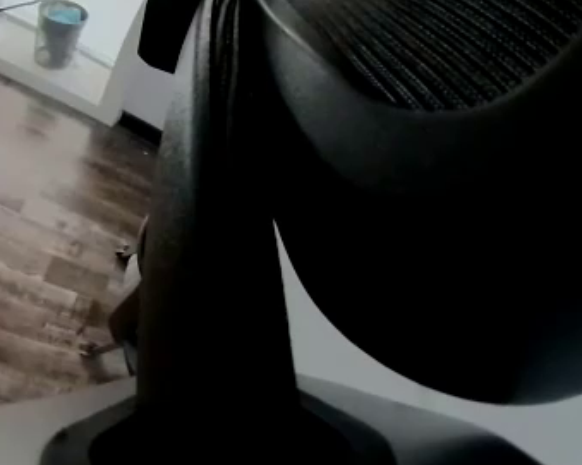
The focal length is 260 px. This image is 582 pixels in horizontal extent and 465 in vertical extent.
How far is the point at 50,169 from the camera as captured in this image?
753 millimetres

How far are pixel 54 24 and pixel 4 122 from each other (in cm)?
48.4

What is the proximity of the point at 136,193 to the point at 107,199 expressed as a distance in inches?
5.99

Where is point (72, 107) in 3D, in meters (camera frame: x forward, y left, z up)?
(0.892, 1.021, 0.625)

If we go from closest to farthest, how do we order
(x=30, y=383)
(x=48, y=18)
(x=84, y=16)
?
(x=30, y=383) < (x=48, y=18) < (x=84, y=16)

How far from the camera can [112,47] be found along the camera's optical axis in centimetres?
92.5

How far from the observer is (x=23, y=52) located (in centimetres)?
65.3

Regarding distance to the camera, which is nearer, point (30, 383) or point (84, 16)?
point (30, 383)

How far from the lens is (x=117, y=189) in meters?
0.976

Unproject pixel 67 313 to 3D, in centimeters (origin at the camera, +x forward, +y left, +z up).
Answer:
(65.7, 74.5, -29.0)

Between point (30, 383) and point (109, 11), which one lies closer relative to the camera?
point (30, 383)

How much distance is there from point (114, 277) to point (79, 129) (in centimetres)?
73.5

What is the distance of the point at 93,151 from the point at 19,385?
99.8cm

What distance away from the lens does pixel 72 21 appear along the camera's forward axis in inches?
26.79

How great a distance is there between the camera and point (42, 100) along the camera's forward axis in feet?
2.542

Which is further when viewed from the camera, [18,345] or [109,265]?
[109,265]

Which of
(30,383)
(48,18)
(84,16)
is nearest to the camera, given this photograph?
(30,383)

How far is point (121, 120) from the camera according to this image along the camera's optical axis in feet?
3.452

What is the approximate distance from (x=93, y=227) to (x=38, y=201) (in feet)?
0.803

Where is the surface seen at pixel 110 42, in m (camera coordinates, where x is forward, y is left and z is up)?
(0.906, 0.843, 0.974)

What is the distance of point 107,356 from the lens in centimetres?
71.0

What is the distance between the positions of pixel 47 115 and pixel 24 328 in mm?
944

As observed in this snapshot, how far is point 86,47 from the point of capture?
34.38 inches
